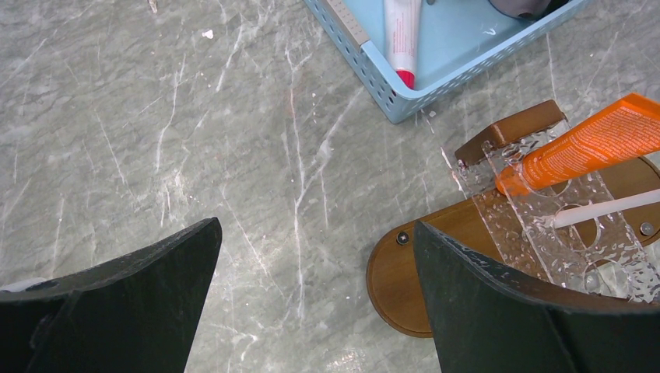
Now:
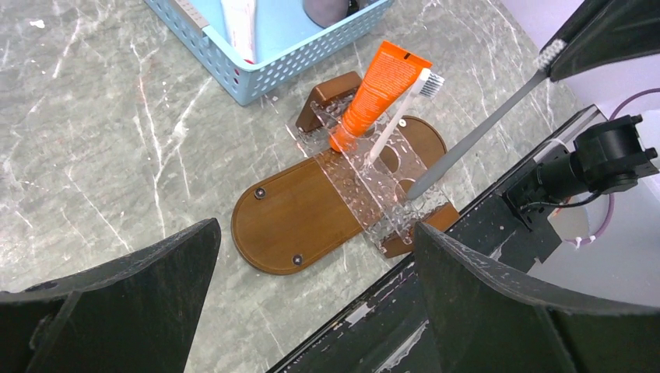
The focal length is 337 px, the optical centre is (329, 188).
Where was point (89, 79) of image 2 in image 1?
[245, 92]
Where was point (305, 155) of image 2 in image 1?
[460, 189]
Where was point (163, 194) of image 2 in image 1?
[302, 221]
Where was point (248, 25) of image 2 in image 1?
[412, 22]
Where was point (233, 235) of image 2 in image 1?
[368, 282]
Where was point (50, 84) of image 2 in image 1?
[213, 98]
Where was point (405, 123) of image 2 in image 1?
hidden
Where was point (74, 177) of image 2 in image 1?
[226, 195]
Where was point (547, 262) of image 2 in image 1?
out of view
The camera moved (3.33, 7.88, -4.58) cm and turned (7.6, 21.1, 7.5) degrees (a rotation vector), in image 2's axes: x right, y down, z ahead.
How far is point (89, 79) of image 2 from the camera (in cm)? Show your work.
In image 1: (245, 92)
Lens distortion: small
Without the rotation = (245, 92) rotated by (-7.6, -21.1, -7.5) degrees = (86, 148)
Shift in y = 148 - 79 = 69 px
Pixels from centre = 148 - 188 = -40 px
Depth = (focal length * move down - pixels from centre * move ahead) / shift = (337 * 7.88 - (-40) * (-4.58)) / 69 = (2655.56 - 183.2) / 69 = 2472.36 / 69 = 35.8 cm
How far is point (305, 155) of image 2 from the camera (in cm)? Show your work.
In image 1: (460, 189)
Lens distortion: small
Without the rotation = (460, 189) rotated by (-7.6, -21.1, -7.5) degrees = (332, 224)
Shift in y = 224 - 155 = 69 px
Pixels from centre = 224 - 188 = 36 px
Depth = (focal length * move down - pixels from centre * move ahead) / shift = (337 * 7.88 - 36 * (-4.58)) / 69 = (2655.56 - (-164.88)) / 69 = 2820.44 / 69 = 40.9 cm
